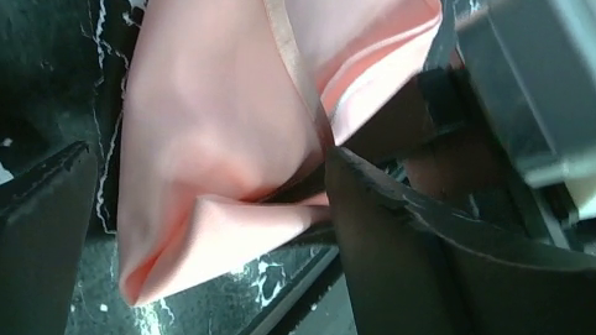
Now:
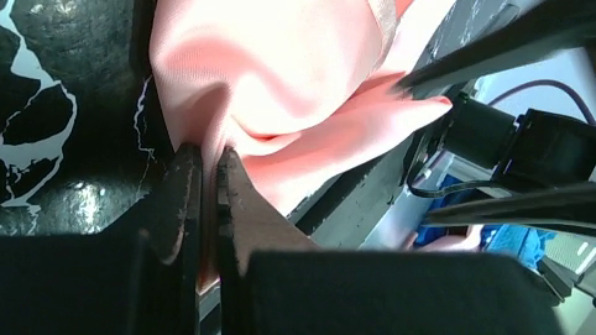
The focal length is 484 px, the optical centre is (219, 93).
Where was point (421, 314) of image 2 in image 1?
on the gripper
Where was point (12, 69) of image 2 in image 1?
out of view
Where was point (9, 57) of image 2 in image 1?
out of view
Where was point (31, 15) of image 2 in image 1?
[4, 147]
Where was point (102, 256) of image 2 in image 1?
on the gripper
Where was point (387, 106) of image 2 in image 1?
hidden
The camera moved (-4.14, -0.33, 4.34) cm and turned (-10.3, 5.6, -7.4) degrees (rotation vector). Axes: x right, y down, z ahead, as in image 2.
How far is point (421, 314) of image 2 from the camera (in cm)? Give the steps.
In image 1: it moves with the camera, so can't triangulate
Estimated depth ~ 3.2 cm
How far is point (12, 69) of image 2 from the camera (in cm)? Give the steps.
In image 1: out of view, so can't triangulate
Estimated depth ~ 9.4 cm
